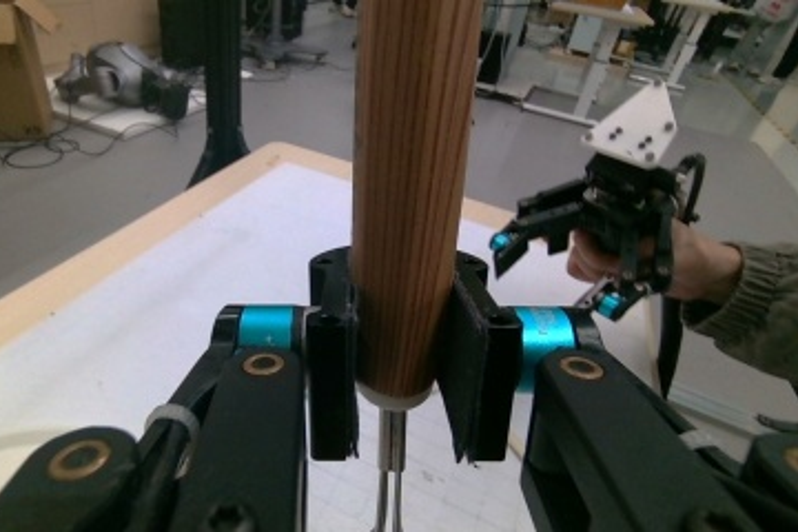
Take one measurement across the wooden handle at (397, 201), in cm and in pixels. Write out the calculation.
Physical size ≈ 1.9 cm
Edges: (353, 199), (459, 206)
Size in pixels = √((459 − 353)² + (206 − 199)²) = 106 px
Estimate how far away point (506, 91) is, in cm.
335.9
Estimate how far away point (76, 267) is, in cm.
47.2
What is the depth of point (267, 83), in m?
3.016
